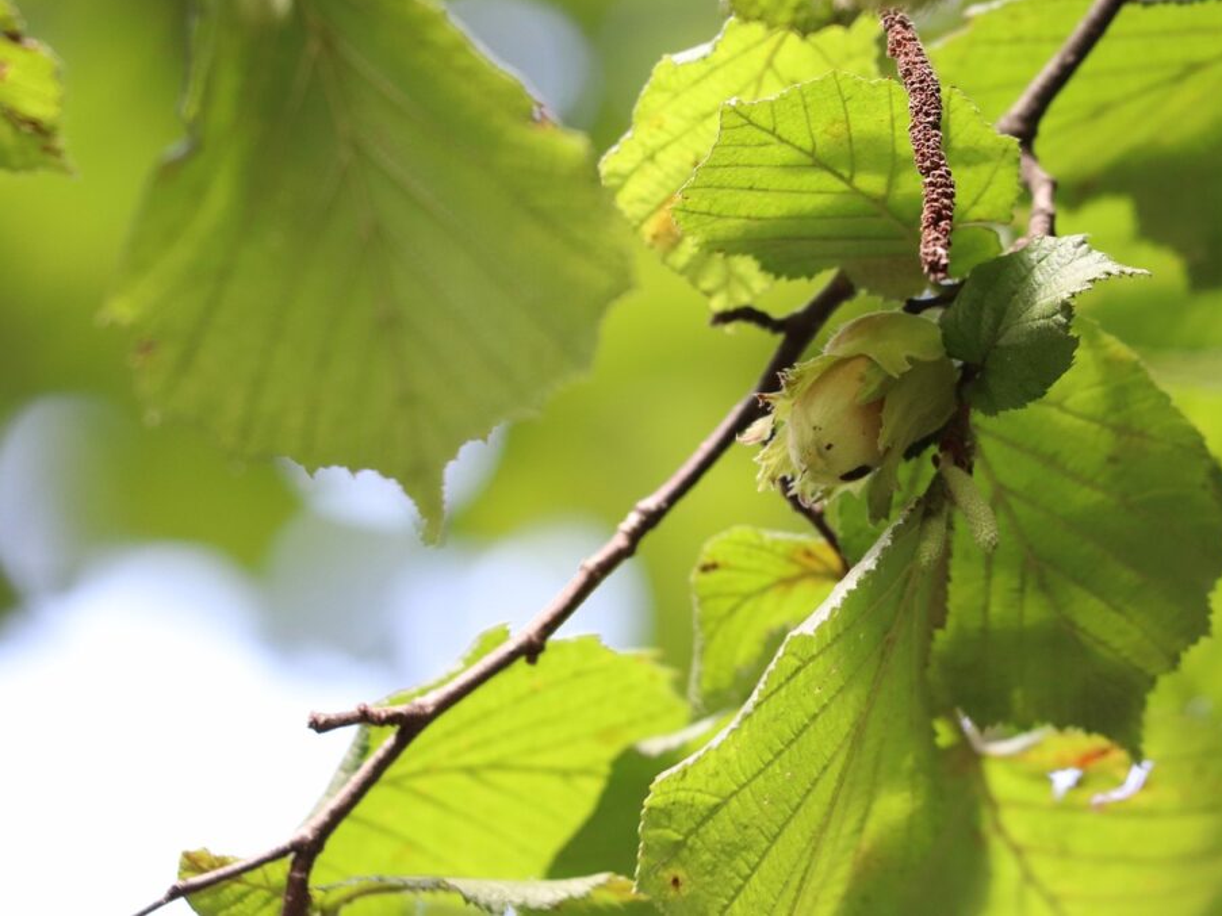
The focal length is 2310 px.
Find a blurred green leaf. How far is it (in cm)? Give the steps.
Pixel: (1084, 554)
Opposite edges: (1042, 720), (1134, 357)
Size in the image = sqrt((1134 - 1042)**2 + (720 - 357)**2) = 374 px
True size ~ 5.2 cm
Distance = focal length * true size / size in the image = 2310 * 5.2 / 374 = 32.1 cm
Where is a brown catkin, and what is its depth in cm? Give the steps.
Pixel: (924, 141)
Opposite edges: (903, 12), (943, 279)
Size in the image = sqrt((943 - 903)**2 + (279 - 12)**2) = 270 px
True size ~ 3.1 cm
Distance = focal length * true size / size in the image = 2310 * 3.1 / 270 = 26.5 cm
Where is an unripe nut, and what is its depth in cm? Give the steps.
Pixel: (838, 424)
Opposite edges: (820, 482), (855, 355)
Size in the image = sqrt((855 - 820)**2 + (482 - 355)**2) = 132 px
True size ~ 1.6 cm
Distance = focal length * true size / size in the image = 2310 * 1.6 / 132 = 28.0 cm
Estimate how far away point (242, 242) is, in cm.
39.3
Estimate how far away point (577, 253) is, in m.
0.388
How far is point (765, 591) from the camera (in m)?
0.369
